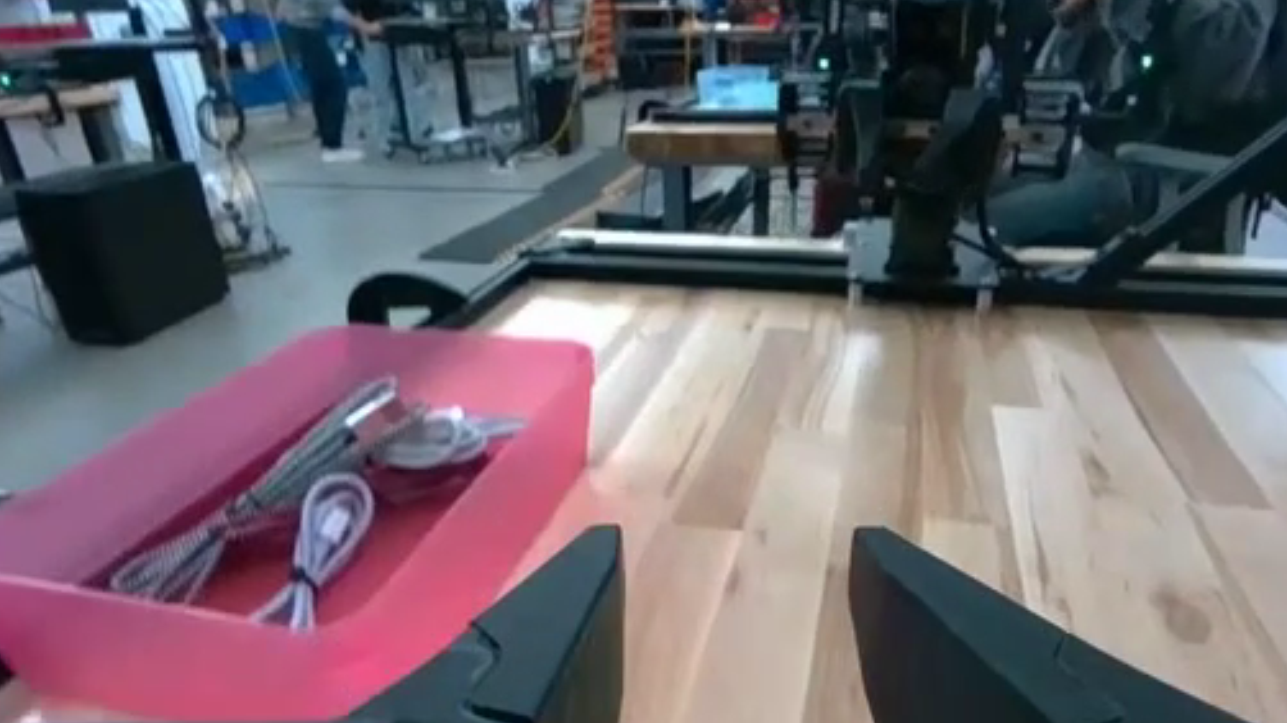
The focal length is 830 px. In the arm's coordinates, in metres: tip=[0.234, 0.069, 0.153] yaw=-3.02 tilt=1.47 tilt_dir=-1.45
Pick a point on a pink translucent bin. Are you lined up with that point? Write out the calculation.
Pink translucent bin: at (139, 657)
Going straight down, the gripper lands: below the picture
Gap right in the picture ~ -0.205 m
Gap up in the picture ~ 0.135 m
Picture right, in the arm's axes = (cos(yaw), sin(yaw)) = (cos(-3.02), sin(-3.02)) = (-0.993, -0.121)
Picture up, in the arm's axes = (-sin(yaw), cos(yaw)) = (0.121, -0.993)
Move = gap right * picture right + gap up * picture up = -0.205 * (-0.993, -0.121) + 0.135 * (0.121, -0.993) = (0.220, -0.109) m
New position = tip + move = (0.234, 0.069) + (0.220, -0.109) = (0.454, -0.040) m
Distance to move = sqrt(0.220**2 + (-0.109)**2) = 0.246 m
Lined up (within 0.02 m)? 0.246 >= 0.02, so no
